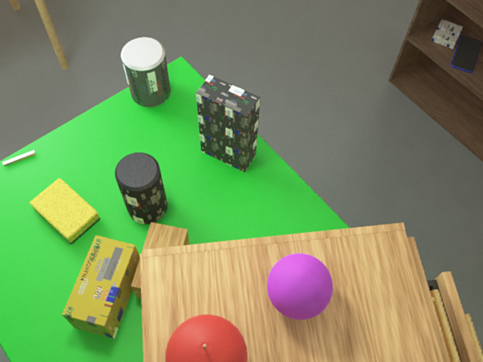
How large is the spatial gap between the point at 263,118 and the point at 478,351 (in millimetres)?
1297

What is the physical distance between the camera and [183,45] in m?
2.078

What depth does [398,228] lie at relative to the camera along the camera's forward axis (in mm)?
583

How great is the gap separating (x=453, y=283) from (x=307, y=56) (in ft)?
4.857

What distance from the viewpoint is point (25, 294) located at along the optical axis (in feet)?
2.723

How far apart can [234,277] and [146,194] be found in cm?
29.1

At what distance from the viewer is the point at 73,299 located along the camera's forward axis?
75.3 cm

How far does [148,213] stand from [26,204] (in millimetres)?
216

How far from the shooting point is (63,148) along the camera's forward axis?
95.8cm

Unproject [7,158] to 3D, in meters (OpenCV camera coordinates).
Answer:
(-0.404, -0.038, 0.946)

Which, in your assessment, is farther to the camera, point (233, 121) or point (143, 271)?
point (233, 121)

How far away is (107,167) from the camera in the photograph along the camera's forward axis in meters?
0.941

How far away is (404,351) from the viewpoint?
0.521m

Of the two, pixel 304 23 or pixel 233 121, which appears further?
pixel 304 23

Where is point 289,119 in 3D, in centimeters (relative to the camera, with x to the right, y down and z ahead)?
(16.8, -21.5, 192.0)

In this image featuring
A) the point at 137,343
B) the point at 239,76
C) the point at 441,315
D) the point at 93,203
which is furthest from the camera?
the point at 239,76

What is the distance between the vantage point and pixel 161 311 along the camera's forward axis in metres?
0.536
